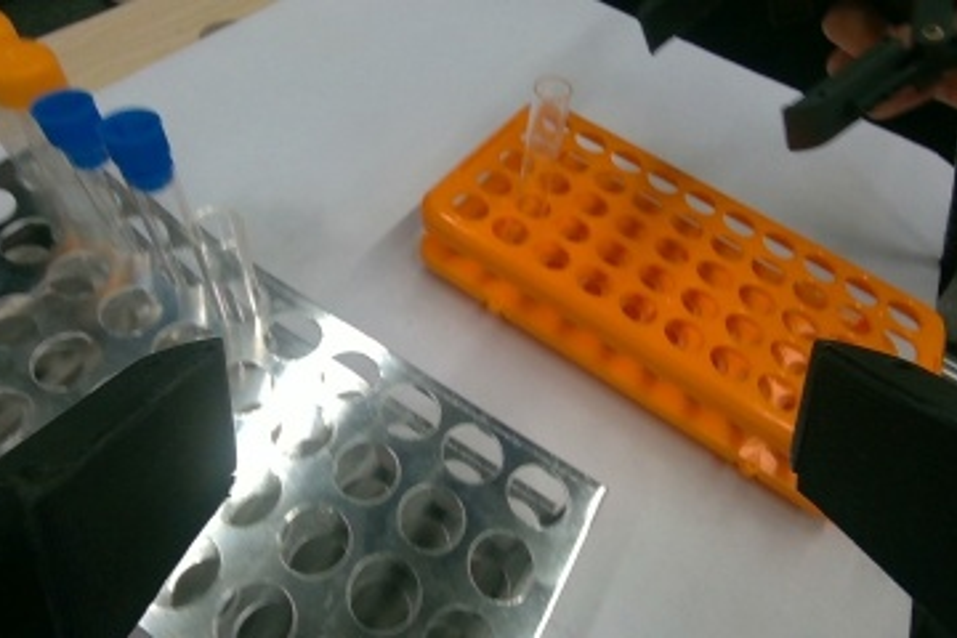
For a person standing where the camera is and facing the same way, which hand, right or left, is farther from the blue cap at [134, 131]?
Answer: Right
After a quarter turn to the left, which edge would the blue cap at [134, 131] be closer to, the bottom or top?
Answer: Bottom
